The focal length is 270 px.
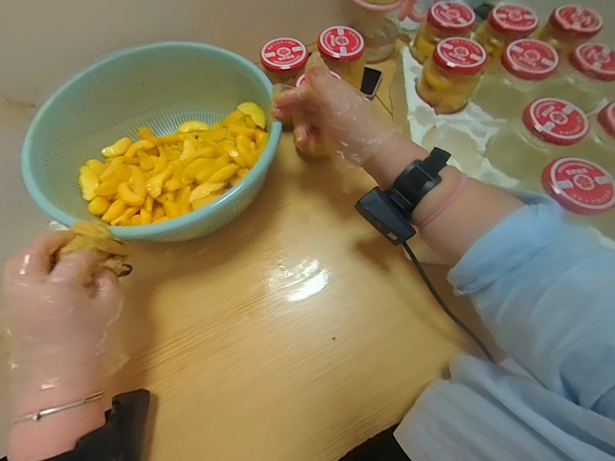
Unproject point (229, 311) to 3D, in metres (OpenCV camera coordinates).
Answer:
(-0.108, 0.112, 0.377)

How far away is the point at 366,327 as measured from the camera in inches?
14.35

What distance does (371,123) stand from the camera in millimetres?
307

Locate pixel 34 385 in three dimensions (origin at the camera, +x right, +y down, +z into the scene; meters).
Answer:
(-0.226, 0.128, 0.225)

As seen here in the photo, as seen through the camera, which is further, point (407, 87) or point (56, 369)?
point (407, 87)

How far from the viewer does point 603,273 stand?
21.8 centimetres

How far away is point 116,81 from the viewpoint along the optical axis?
424 mm

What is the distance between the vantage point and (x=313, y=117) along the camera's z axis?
357 mm

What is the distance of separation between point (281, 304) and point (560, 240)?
1.006ft

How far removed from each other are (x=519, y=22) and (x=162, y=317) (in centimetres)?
69.1

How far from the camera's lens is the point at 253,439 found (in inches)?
12.50

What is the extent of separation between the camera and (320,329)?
362 mm

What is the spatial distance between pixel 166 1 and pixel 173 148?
1.025 feet

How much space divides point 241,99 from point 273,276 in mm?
296

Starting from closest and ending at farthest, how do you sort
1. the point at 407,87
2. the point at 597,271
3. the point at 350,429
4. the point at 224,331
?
the point at 597,271
the point at 350,429
the point at 224,331
the point at 407,87

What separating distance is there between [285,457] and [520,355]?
26.7 centimetres

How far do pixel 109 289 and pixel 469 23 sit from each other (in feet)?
2.004

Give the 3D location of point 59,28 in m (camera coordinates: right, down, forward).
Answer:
(-0.435, -0.354, 0.477)

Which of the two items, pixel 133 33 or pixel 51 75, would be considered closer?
pixel 51 75

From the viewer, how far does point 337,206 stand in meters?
0.424

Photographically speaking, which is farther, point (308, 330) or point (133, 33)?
point (133, 33)

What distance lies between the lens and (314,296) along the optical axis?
1.242 feet

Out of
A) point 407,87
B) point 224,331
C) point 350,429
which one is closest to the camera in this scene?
point 350,429
